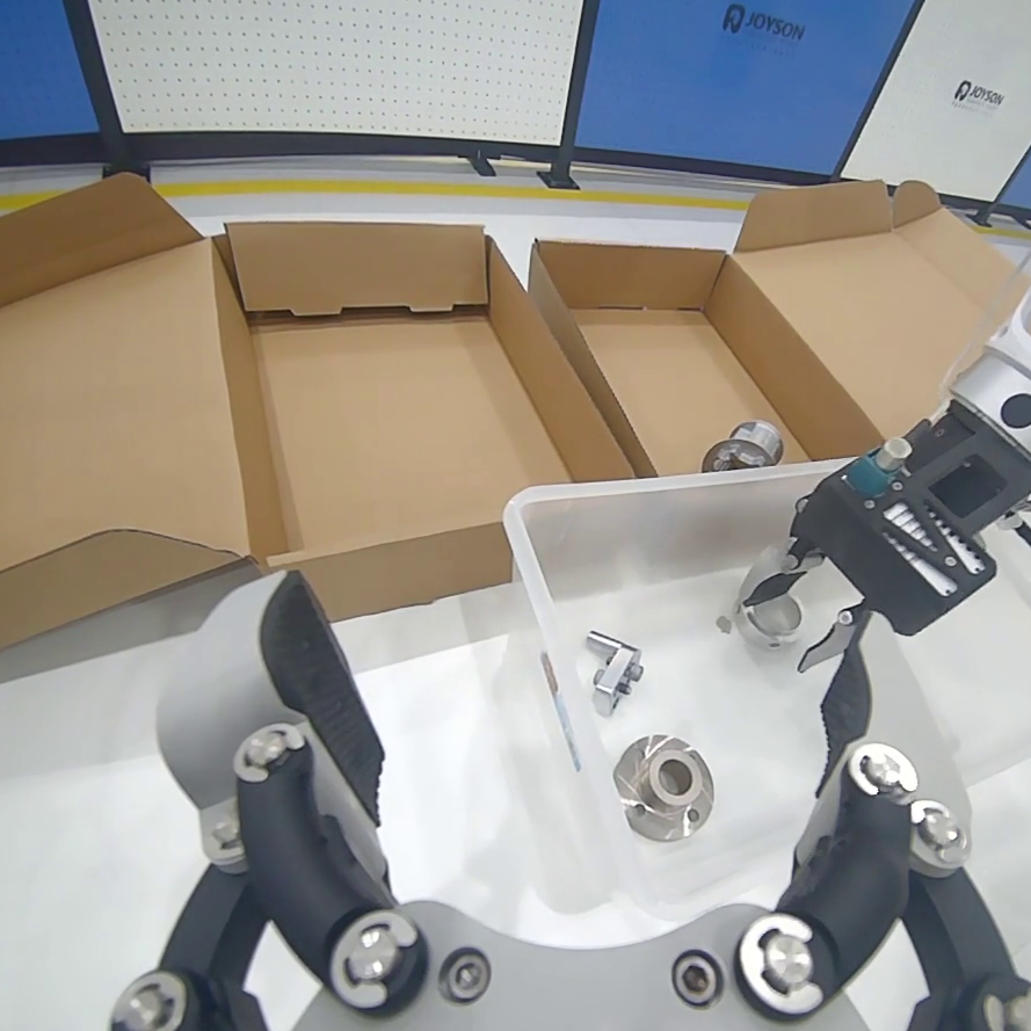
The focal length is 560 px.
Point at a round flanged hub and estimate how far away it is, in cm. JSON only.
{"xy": [663, 786], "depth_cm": 30.4}
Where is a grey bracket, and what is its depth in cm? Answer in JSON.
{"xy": [611, 672], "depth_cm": 33.4}
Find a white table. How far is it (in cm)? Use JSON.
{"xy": [31, 844], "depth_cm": 24.6}
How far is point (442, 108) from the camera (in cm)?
165.8
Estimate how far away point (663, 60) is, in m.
1.67
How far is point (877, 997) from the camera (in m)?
0.27
